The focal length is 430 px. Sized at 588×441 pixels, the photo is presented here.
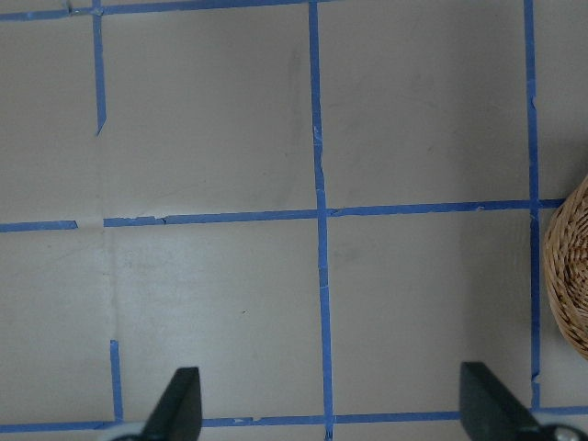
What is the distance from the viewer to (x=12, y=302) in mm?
494

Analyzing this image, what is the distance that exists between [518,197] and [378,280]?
0.590ft

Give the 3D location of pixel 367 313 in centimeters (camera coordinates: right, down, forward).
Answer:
(8.1, 10.6, 48.5)

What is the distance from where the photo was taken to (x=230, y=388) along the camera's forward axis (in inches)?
19.40

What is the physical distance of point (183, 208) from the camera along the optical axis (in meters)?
0.483

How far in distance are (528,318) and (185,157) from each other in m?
0.427

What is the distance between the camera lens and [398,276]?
482 mm

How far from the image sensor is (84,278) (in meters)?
0.490

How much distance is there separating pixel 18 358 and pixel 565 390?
632mm

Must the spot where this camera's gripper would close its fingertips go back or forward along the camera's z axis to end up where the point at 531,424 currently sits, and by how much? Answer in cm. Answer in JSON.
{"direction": "back", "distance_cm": 5.0}

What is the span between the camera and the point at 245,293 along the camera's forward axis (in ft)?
1.597

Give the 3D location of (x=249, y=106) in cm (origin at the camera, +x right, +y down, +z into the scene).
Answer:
(-5.2, -12.7, 47.6)

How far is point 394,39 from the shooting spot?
1.535 ft

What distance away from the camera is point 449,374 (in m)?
0.486

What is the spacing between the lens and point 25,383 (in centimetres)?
49.9

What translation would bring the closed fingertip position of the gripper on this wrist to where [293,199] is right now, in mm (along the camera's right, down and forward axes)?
(-14, -81, 320)

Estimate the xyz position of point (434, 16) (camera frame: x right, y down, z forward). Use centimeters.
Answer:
(15.1, -22.2, 46.6)

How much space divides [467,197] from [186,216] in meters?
0.315

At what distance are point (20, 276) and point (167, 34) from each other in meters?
0.323

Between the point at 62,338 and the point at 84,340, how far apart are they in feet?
0.086

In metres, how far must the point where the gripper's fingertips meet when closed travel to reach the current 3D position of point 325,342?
0.338

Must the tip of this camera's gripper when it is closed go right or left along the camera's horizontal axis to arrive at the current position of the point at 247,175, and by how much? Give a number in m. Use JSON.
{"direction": "left", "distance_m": 0.066}
